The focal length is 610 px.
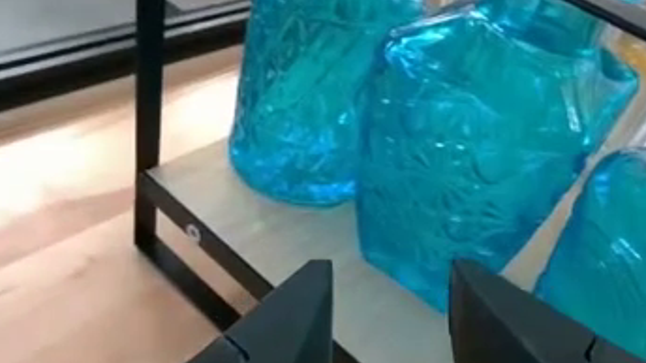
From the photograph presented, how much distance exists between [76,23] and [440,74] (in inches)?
82.19

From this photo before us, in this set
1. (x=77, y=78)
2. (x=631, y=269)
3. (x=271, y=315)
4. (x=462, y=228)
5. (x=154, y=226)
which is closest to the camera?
(x=271, y=315)

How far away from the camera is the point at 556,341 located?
7.2 centimetres

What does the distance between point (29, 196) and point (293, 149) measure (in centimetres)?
13.0

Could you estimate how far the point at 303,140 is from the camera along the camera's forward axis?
0.228 m

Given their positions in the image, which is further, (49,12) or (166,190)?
(49,12)

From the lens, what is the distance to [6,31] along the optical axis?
1.897m

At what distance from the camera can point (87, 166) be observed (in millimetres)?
298

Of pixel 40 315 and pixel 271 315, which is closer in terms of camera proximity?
pixel 271 315

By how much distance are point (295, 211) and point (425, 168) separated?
72mm

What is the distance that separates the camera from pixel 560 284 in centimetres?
16.7

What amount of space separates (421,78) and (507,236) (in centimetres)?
5.5

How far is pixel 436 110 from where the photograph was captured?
17.4 cm

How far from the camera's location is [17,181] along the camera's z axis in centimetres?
28.1

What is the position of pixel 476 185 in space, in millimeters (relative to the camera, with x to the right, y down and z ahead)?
(45, 1, 177)

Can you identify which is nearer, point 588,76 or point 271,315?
point 271,315

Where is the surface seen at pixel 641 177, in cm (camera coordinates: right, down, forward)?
(8.1, -0.1, 15.2)

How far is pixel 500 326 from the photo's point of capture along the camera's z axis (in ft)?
0.259

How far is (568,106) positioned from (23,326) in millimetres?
202

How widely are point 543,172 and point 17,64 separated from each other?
283mm

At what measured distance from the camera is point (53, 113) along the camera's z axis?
1.054 ft

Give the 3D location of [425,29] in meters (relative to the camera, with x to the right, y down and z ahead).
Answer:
(0.030, -0.044, 0.174)

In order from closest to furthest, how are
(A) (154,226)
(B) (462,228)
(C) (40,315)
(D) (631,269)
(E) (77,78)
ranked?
(D) (631,269)
(B) (462,228)
(C) (40,315)
(A) (154,226)
(E) (77,78)
